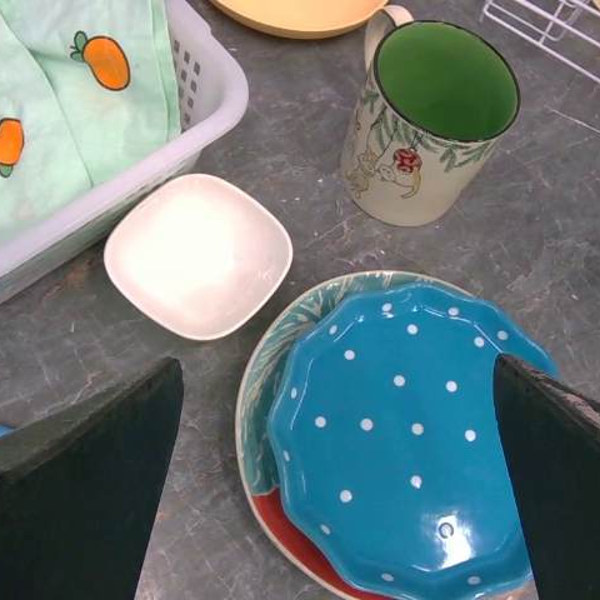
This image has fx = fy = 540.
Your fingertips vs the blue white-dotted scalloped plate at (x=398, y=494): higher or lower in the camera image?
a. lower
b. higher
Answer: b
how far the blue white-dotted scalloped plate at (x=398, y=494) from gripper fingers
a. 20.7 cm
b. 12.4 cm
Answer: a
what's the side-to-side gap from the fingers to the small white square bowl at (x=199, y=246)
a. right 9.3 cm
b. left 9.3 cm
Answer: b
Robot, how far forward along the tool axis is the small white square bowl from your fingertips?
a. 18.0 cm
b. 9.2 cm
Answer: a
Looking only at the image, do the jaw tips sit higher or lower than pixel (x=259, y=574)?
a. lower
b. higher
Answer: b
